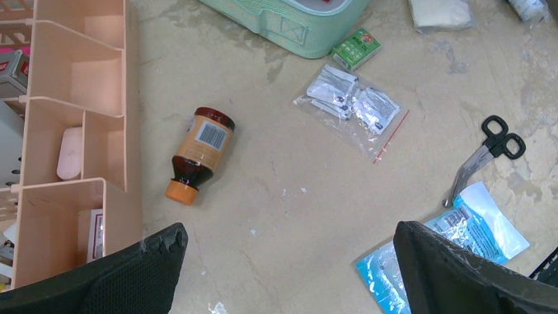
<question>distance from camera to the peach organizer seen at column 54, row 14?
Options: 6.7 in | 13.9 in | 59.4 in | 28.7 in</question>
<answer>13.9 in</answer>
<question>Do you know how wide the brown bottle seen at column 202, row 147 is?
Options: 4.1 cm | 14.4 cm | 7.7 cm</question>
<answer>4.1 cm</answer>
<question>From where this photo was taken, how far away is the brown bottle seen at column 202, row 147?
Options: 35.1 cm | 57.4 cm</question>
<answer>35.1 cm</answer>
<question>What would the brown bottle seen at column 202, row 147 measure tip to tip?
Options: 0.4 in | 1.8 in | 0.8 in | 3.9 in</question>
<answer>3.9 in</answer>
